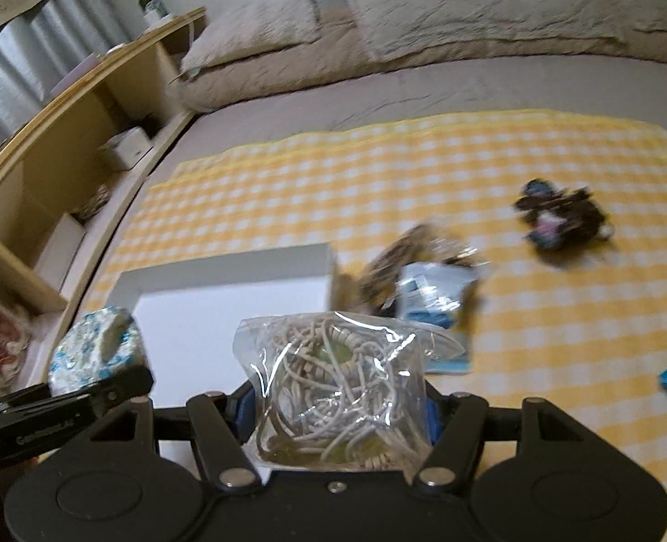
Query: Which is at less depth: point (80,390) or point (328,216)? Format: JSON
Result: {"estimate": "point (80,390)"}
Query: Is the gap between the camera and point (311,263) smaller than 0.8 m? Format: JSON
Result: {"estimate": true}
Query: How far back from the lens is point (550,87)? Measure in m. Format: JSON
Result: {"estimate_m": 0.479}
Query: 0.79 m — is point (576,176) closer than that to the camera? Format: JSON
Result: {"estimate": true}
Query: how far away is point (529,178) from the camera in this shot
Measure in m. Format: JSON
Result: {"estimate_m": 0.364}
